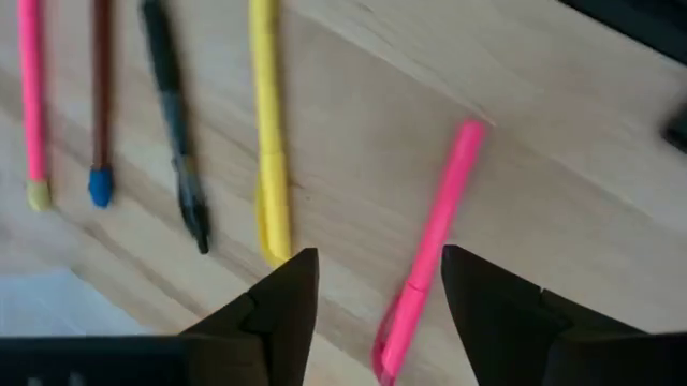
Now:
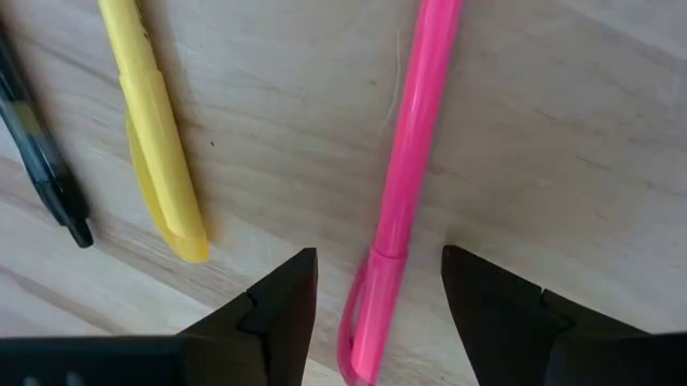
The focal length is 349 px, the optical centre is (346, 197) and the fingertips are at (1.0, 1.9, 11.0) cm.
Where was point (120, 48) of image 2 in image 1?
[266, 139]
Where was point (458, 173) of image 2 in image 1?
[470, 239]
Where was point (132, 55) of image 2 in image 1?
[272, 143]
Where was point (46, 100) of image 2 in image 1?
[201, 155]
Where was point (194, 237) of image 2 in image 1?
[285, 258]
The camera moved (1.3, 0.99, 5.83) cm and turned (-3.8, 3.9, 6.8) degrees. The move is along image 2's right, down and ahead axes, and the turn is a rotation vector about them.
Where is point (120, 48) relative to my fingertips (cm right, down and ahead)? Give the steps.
Match in image 1: (266, 139)
Lens distortion: small
With the camera's turn undone = (266, 139) rotated by (3.8, -3.9, -6.8) degrees = (231, 125)
Parallax in x = 231 - 120 = 111 px
Pixels from centre = 231 - 346 = -115 px
Depth = (focal length · move right - pixels from centre · move ahead) / parallax = (349 · 1.3 - (-115) · 5.83) / 111 = (453.7 - (-670.45)) / 111 = 1124.15 / 111 = 10.1 cm
Right of the camera = (x - centre x) · depth / focal length = (120 - 346) · 10.1 / 349 = -6.5 cm
Down from the camera = (y - centre y) · depth / focal length = (48 - 197) · 10.1 / 349 = -4.3 cm
Offset = (right, down, depth) - fingertips = (-6.5, -4.3, 10.1) - (1.0, 1.9, 11.0) = (-7.5, -6.2, -0.9) cm
Would the fingertips close on that exact spot? no
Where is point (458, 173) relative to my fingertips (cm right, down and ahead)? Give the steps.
Match in image 1: (470, 239)
Lens distortion: small
With the camera's turn undone = (470, 239) rotated by (3.8, -3.9, -6.8) degrees = (446, 202)
Parallax in y = 202 - 173 = 29 px
Pixels from centre = 202 - 197 = 5 px
Depth = (focal length · move down - pixels from centre · move ahead) / parallax = (349 · 0.99 - 5 · 5.83) / 29 = (345.51 - 29.15) / 29 = 316.36 / 29 = 10.9 cm
Right of the camera = (x - centre x) · depth / focal length = (458 - 346) · 10.9 / 349 = 3.5 cm
Down from the camera = (y - centre y) · depth / focal length = (173 - 197) · 10.9 / 349 = -0.7 cm
Offset = (right, down, depth) - fingertips = (3.5, -0.7, 10.9) - (1.0, 1.9, 11.0) = (2.5, -2.6, -0.1) cm
Would the fingertips close on that exact spot? no
